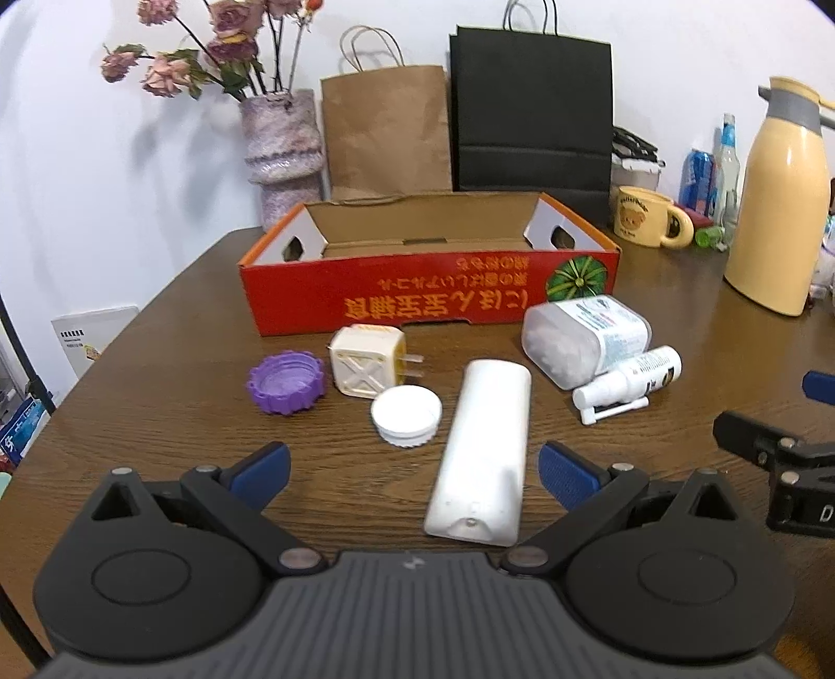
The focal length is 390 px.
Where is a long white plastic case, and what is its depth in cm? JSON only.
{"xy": [476, 496], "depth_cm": 18.0}
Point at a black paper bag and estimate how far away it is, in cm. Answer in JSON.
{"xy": [532, 97], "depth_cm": 48.3}
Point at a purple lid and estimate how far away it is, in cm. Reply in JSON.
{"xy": [288, 383], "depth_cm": 25.4}
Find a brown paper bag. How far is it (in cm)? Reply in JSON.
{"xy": [386, 128], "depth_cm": 55.6}
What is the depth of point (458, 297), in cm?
32.0
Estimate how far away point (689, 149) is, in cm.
59.2
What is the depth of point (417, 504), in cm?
19.5
